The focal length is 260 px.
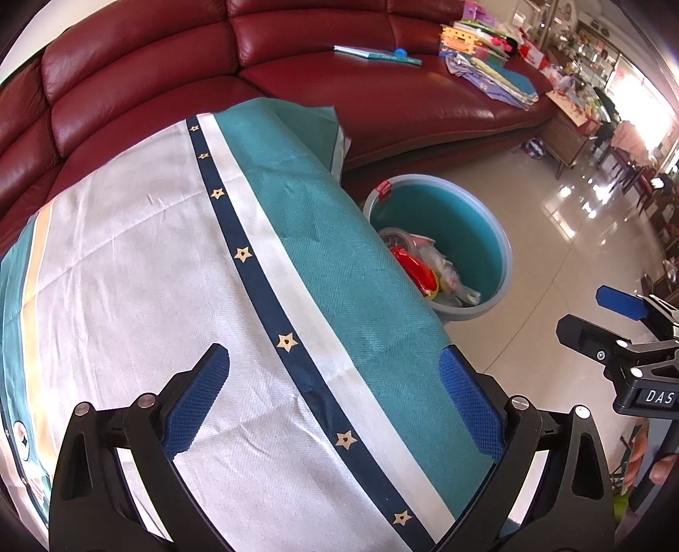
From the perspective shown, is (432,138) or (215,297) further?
(432,138)

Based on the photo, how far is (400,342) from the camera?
0.20m

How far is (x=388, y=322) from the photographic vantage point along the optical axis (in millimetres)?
209

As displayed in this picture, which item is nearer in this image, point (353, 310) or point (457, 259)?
point (353, 310)

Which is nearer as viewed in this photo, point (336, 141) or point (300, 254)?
point (300, 254)

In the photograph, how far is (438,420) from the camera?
6.87 inches

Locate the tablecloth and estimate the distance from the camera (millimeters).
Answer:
(148, 263), 220 millimeters

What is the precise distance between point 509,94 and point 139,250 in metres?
1.26

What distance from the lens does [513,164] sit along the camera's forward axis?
3.819 feet

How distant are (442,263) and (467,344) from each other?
44.8 centimetres

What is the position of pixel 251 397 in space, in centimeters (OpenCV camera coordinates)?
(-6.1, 9.1, 17.5)

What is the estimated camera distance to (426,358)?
0.646 feet

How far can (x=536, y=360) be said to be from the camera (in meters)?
0.67

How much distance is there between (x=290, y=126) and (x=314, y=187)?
24.4cm

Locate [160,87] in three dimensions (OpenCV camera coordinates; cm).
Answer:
(-54.1, -60.0, 52.6)

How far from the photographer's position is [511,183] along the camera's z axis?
107.0 cm

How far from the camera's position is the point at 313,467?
0.15 m

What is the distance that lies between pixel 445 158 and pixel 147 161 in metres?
0.85
